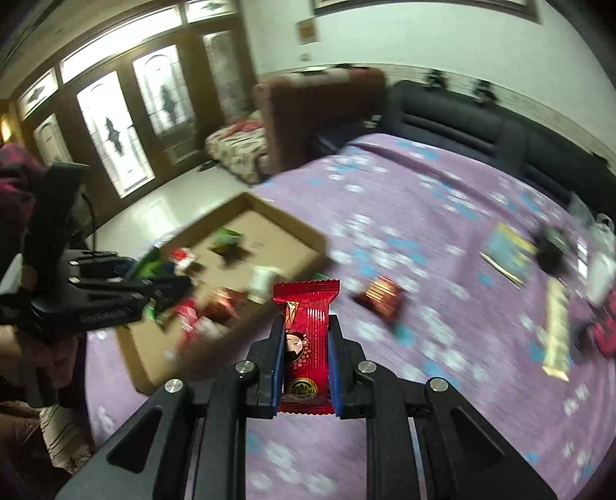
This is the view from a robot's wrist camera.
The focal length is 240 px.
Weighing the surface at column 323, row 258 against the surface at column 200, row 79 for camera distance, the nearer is the surface at column 323, row 258.
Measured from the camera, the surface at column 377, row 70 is 126.6 centimeters away.
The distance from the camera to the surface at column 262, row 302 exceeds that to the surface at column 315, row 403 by 16.9 centimeters.
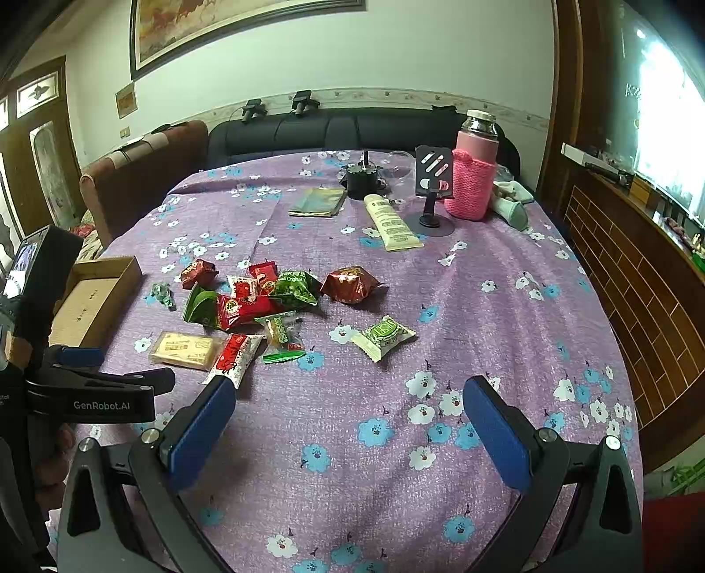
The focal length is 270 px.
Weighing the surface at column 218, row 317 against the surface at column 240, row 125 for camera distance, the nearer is the surface at column 218, row 317.
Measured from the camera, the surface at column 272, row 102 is 134.9 centimeters away.
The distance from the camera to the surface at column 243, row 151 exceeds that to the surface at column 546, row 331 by 113.1 centimeters.
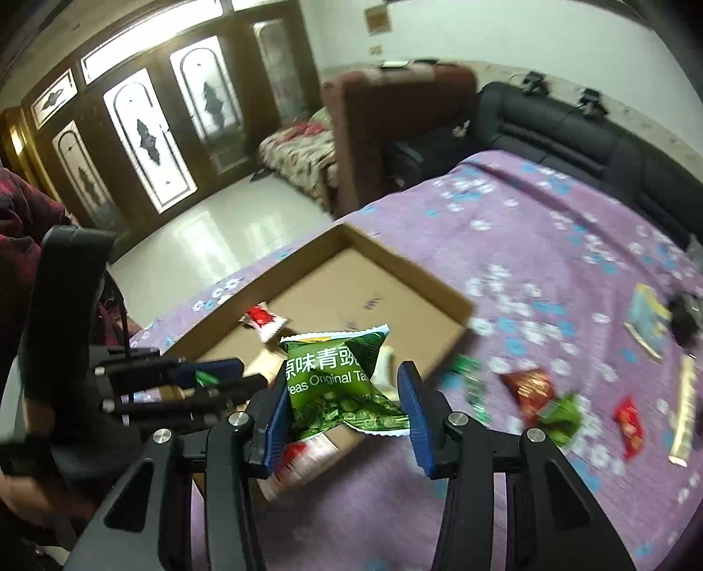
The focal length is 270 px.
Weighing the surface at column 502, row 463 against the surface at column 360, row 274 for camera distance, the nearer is the surface at column 502, row 463.
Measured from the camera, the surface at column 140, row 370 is 13.1 centimeters away.
